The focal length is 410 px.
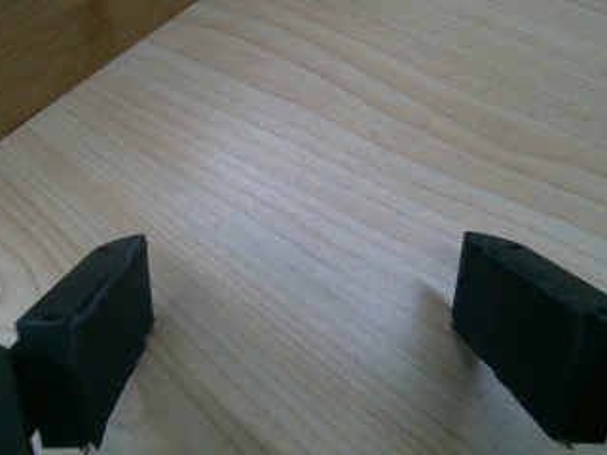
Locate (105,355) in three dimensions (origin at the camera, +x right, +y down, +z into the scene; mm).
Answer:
(-33, 21, 65)

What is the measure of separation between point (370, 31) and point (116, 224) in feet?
0.386

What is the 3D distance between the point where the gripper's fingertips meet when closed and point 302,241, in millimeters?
3

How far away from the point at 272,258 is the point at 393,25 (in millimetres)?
110

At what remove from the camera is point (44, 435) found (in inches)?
2.32

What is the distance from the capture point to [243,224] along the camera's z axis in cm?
11.4

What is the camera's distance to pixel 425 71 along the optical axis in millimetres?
150

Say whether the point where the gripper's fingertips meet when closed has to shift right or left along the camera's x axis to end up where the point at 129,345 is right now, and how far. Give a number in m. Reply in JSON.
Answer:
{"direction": "left", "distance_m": 0.031}

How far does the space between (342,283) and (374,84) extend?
76mm

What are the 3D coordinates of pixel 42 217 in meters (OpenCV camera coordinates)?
(-0.074, -0.003, 0.111)

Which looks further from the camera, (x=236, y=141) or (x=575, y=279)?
(x=236, y=141)

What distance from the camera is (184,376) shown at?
93 mm

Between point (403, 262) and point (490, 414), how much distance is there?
0.039 m

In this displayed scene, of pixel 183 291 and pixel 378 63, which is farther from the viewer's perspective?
pixel 378 63

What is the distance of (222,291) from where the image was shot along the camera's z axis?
0.341 ft

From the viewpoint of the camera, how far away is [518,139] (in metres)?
0.137

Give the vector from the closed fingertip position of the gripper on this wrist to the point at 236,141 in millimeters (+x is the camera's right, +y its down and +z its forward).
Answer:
(-20, -34, 16)

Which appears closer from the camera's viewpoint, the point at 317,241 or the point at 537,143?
the point at 317,241

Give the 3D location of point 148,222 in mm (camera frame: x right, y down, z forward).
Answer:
(-43, -1, 112)

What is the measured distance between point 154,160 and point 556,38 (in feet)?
0.507

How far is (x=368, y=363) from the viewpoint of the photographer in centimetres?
9.8

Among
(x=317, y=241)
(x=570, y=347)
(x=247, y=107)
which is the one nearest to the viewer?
(x=570, y=347)

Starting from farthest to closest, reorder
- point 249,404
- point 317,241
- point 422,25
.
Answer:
point 422,25 > point 317,241 > point 249,404

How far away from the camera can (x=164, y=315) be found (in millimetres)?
100

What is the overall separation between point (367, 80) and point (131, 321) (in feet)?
0.368

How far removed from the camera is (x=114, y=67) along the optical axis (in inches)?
5.58

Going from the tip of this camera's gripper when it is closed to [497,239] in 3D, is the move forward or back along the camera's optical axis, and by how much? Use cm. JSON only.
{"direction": "back", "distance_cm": 2.7}
